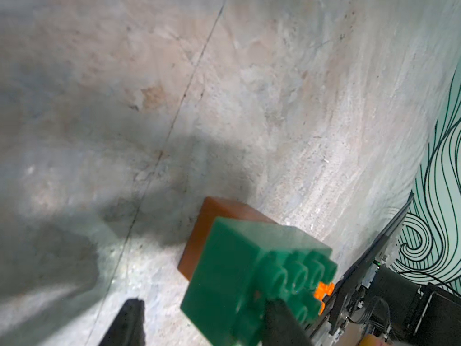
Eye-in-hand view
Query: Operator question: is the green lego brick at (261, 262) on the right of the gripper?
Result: Yes.
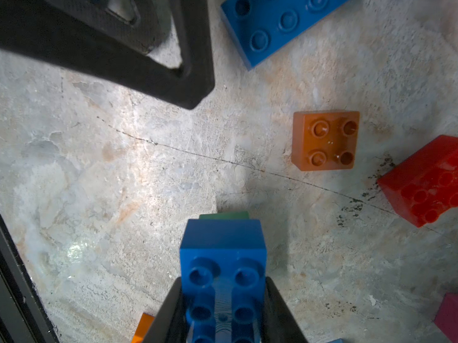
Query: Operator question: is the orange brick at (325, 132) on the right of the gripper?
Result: Yes.
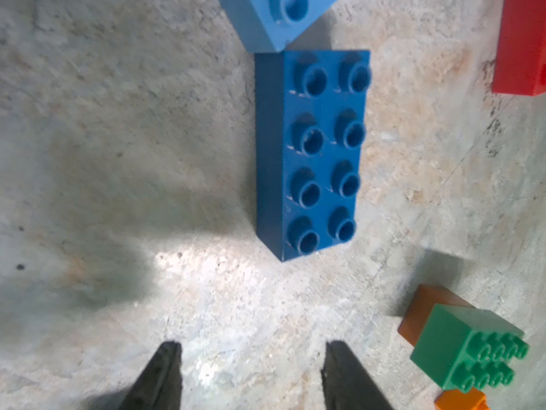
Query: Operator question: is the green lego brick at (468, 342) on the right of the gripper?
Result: Yes.
